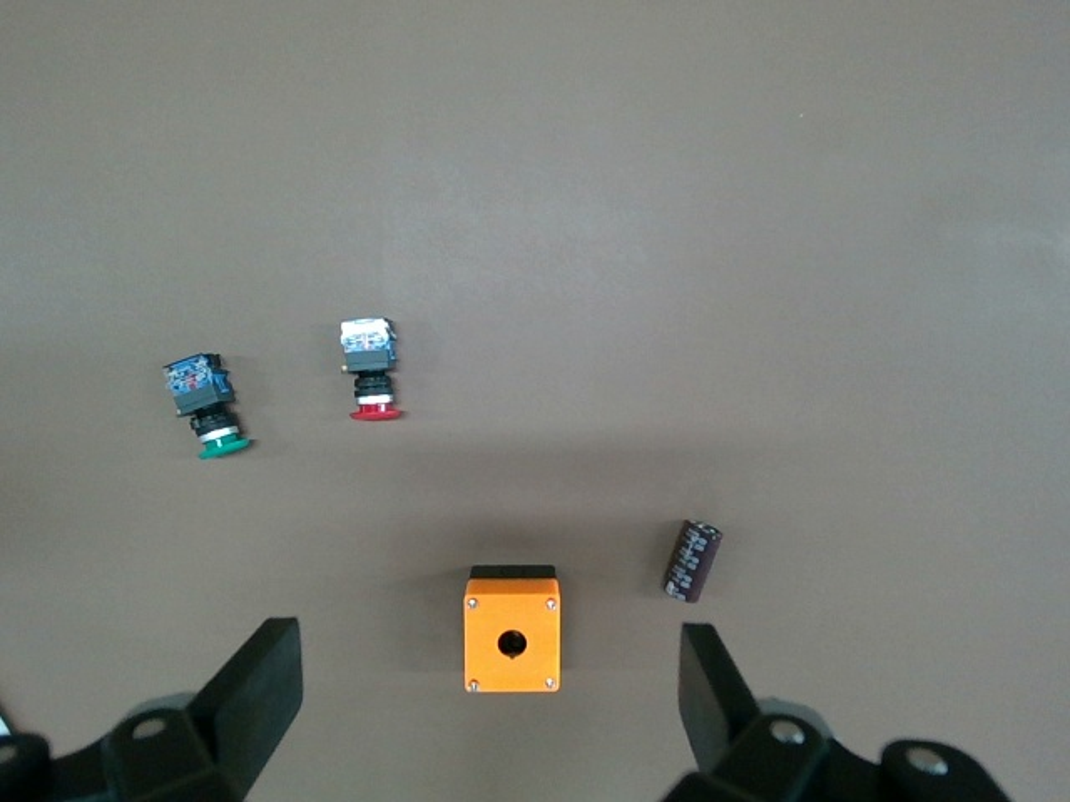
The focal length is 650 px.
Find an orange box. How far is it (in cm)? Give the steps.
Pixel: (512, 629)
Opposite edges: (512, 568), (512, 692)
Size in the image = 692 − 568 = 124 px
True size ≈ 9.3 cm
Depth = focal length × true size / size in the image = 650 × 9.3 / 124 = 48.8 cm
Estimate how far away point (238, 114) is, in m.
0.495
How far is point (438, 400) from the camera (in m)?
0.526
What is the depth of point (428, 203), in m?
0.508
